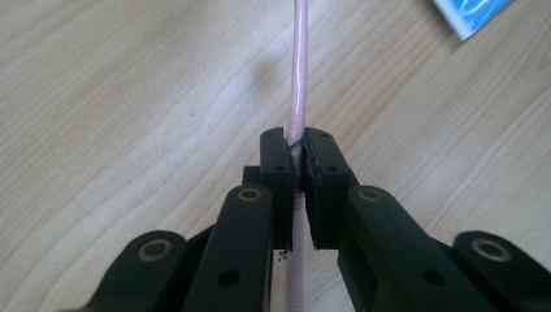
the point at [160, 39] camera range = 16 centimeters
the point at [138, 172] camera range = 15 centimeters
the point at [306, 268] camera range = 16 centimeters
